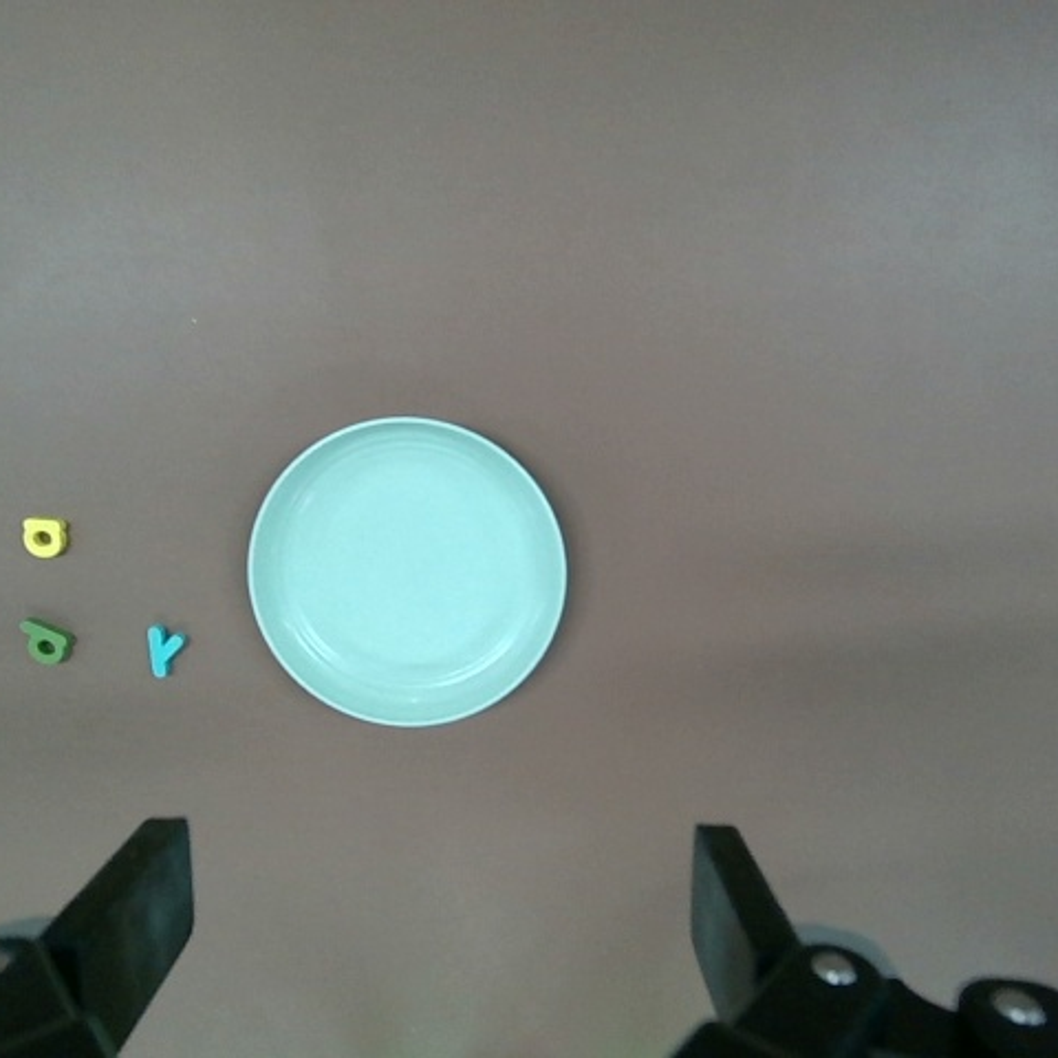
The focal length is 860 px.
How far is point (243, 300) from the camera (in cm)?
52.6
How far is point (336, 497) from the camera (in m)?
0.544
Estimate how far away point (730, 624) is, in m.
0.565
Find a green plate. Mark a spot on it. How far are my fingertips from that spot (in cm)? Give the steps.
Where the fingertips would meet: at (449, 843), depth ≈ 16.4 cm
Green plate: at (408, 571), depth ≈ 55.5 cm
Forward = object depth - fingertip depth = 55.5 - 16.4 = 39.1 cm
Right of the fingertips ≈ -5.2 cm
Down from the fingertips ≈ -3.4 cm
Total distance = √(forward² + right² + down²) = √(39.1² + (-5.2)² + (-3.4)²) = 39.6 cm
